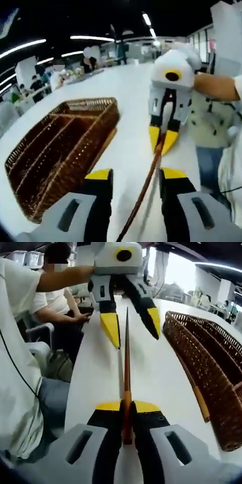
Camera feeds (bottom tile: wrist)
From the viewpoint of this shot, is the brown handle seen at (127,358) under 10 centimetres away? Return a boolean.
false
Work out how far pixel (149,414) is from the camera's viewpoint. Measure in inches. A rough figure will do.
3 inches
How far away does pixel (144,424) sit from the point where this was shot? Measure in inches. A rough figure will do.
3 inches
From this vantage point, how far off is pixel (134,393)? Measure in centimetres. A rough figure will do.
14 centimetres
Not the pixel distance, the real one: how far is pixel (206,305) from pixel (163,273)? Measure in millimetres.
1815 millimetres
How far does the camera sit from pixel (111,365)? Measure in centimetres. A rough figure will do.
17 centimetres
